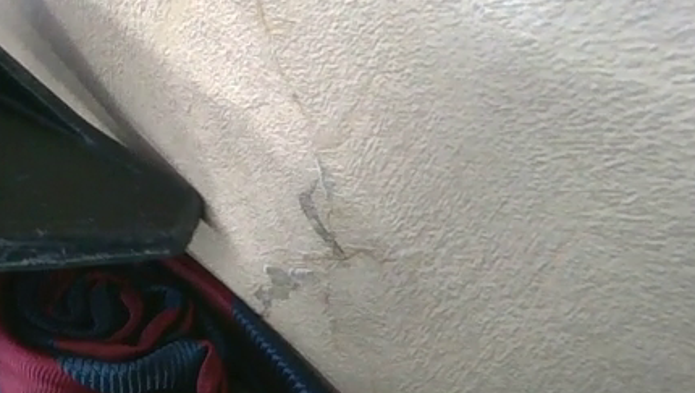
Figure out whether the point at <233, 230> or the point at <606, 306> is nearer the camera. The point at <606, 306>
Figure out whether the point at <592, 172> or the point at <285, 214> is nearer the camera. The point at <592, 172>
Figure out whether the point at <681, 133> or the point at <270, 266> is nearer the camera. The point at <681, 133>
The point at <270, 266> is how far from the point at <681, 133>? 72 millimeters
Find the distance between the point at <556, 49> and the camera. 73 millimeters
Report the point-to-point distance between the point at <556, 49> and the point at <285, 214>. 54 millimeters
